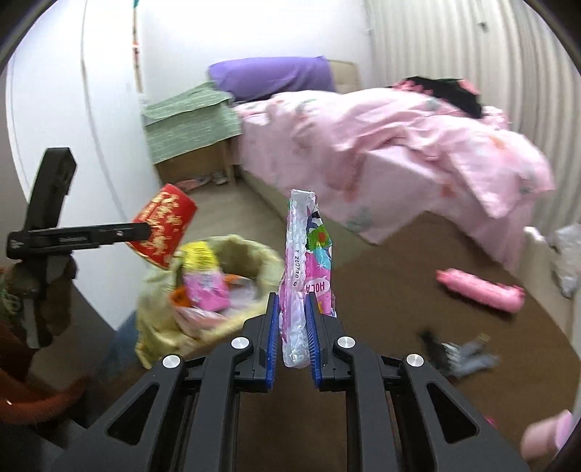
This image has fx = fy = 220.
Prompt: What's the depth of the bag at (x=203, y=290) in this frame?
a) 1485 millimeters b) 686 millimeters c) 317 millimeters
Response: c)

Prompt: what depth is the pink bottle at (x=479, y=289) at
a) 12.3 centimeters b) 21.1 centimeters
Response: b)

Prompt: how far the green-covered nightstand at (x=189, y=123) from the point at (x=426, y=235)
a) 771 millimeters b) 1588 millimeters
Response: b)

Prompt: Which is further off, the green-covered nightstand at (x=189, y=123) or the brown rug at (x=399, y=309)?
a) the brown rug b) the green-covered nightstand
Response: b)

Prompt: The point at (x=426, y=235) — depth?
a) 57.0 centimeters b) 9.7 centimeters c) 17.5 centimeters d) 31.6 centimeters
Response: d)

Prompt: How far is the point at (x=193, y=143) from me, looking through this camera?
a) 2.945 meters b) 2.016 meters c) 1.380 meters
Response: c)

